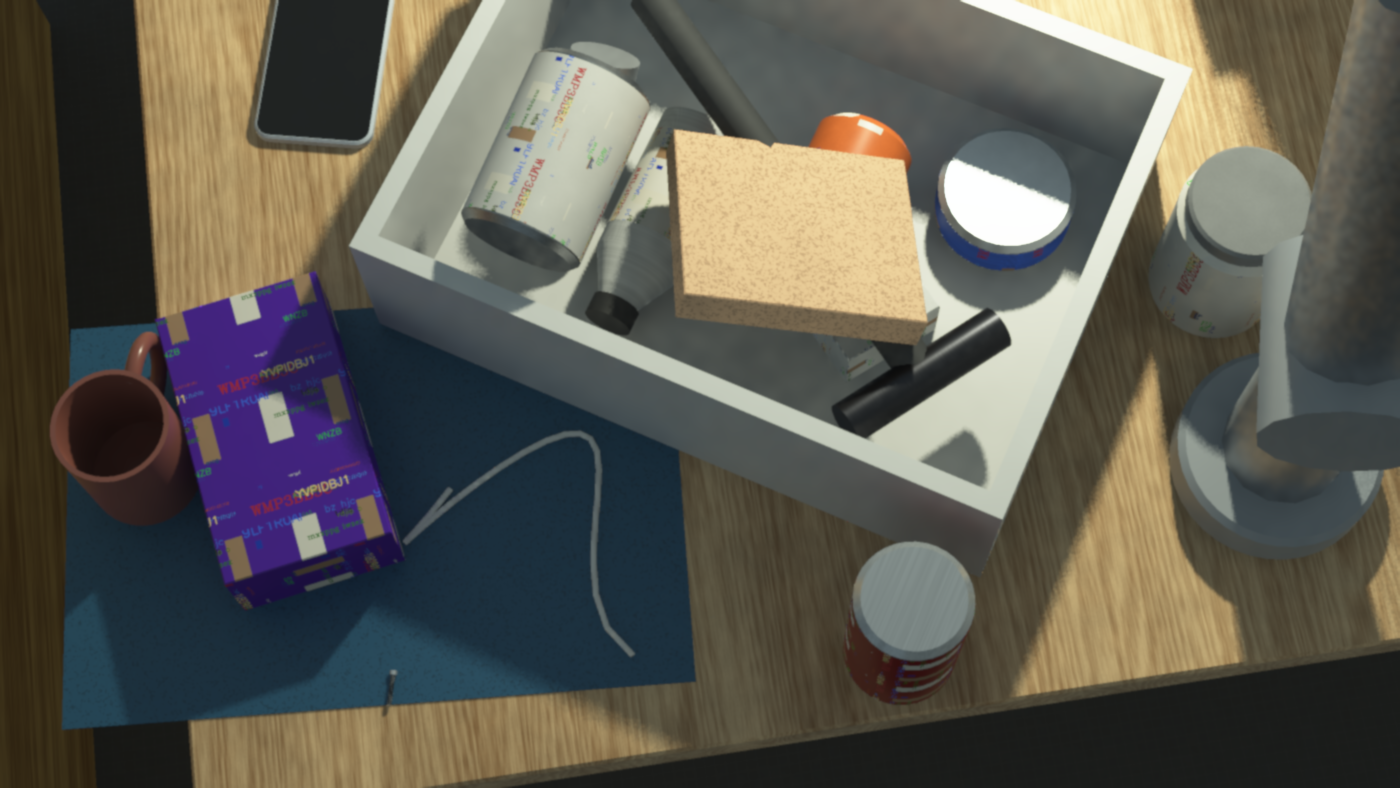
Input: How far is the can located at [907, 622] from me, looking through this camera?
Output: Approximately 1.22m
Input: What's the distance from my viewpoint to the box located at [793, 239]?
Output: Approximately 1.31m
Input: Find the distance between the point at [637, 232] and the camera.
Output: Approximately 1.37m
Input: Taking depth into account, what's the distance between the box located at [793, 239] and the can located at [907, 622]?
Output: Approximately 0.24m
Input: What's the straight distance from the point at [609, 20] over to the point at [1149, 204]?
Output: Approximately 0.37m
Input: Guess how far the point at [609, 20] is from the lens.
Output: Approximately 1.48m
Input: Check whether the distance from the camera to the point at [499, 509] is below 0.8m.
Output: No
